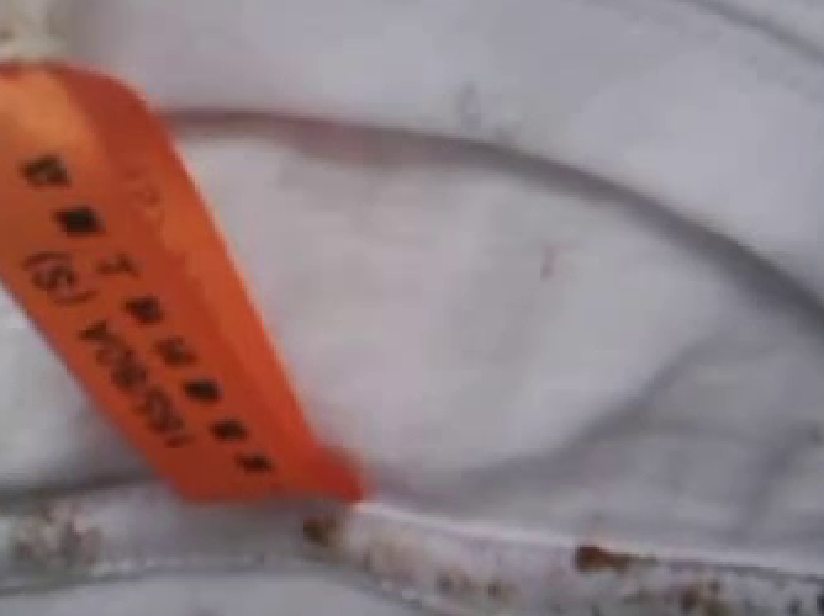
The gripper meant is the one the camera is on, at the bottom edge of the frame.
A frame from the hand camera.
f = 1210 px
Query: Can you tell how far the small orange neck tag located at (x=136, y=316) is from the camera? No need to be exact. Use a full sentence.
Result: The range from the camera to the small orange neck tag located at (x=136, y=316) is 4 inches.
